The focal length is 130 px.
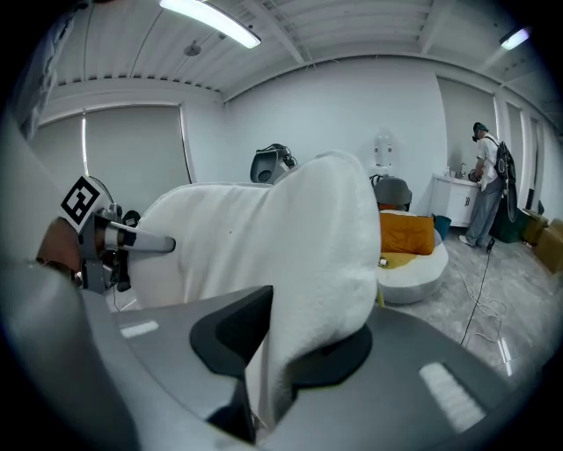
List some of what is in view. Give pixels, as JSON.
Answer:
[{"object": "cushion", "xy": [307, 255]}]

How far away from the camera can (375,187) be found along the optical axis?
1184mm

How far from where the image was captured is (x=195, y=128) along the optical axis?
6.387 ft

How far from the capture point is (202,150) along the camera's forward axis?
218.3cm

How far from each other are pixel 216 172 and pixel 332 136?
91.17 inches

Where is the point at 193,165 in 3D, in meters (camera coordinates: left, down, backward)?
(1.684, -1.048, -2.077)

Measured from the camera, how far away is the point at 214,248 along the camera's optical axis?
16.7cm

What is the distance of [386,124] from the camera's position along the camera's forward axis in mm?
1396

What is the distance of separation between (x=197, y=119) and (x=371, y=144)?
3120 millimetres

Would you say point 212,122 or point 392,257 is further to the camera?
point 212,122

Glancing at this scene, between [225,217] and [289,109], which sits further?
[289,109]

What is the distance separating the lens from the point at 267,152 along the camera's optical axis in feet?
4.54

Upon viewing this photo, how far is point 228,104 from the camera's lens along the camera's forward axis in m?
2.31

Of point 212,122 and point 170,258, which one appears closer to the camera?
point 170,258

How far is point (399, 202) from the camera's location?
3.470ft

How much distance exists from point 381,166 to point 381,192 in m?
0.74

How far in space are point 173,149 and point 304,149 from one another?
2438mm

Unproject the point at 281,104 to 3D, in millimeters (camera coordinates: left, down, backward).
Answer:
(34, -2099, -1924)
